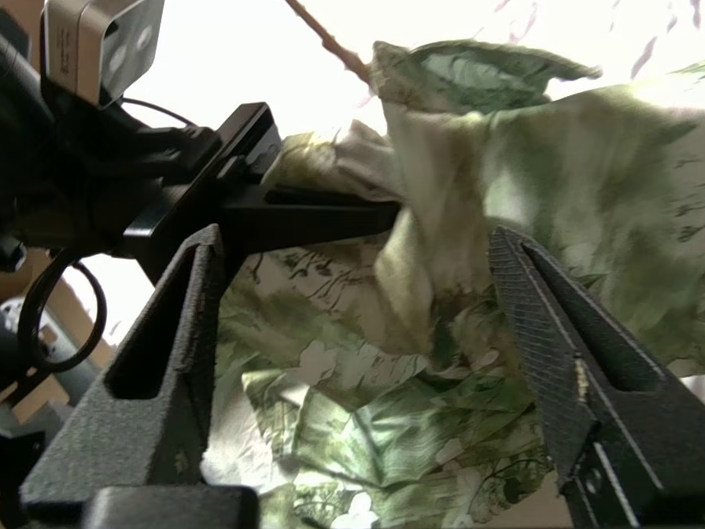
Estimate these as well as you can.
<question>does the point at (549, 506) exceed 900 millimeters in distance from the camera</question>
<answer>no</answer>
<question>Work out how far the point at (40, 132) is from the camera's viewpoint. A rough figure will do. Use a full sentence.</question>
<answer>Looking through the camera, the point at (40, 132) is about 217 millimeters away.</answer>
<question>Quick check: how far is the point at (430, 85) from the point at (241, 16)? A rough figure will do. Use a full sentence.</question>
<answer>The estimated distance from the point at (241, 16) to the point at (430, 85) is 688 millimeters.</answer>
<question>distance the point at (159, 216) and the point at (245, 475)
A rough figure will do. Use a full sentence.</question>
<answer>The point at (159, 216) and the point at (245, 475) are 405 millimeters apart.</answer>
<question>Give the depth of the point at (241, 16) relative to the camera. A rough figure will do. Use a full sentence.</question>
<answer>The point at (241, 16) has a depth from the camera of 754 millimeters.</answer>
<question>camera-to-point at (245, 475) minus camera-to-point at (430, 85)? A rough figure will do. Use a full sentence.</question>
<answer>How much farther the point at (245, 475) is than the point at (430, 85) from the camera: 346 millimeters.</answer>
<question>Which object has the greater depth, the point at (159, 216) or the point at (230, 65)? Use a full sentence.</question>
<answer>Comparing how far the point at (159, 216) and the point at (230, 65) are from the camera, the farther is the point at (230, 65).</answer>
<question>Checking: how far is the point at (40, 132) from the point at (230, 65)? A rough figure will do. Use a full sentence.</question>
<answer>Measured in 3D, the distance from the point at (40, 132) to the point at (230, 65) is 563 millimeters.</answer>
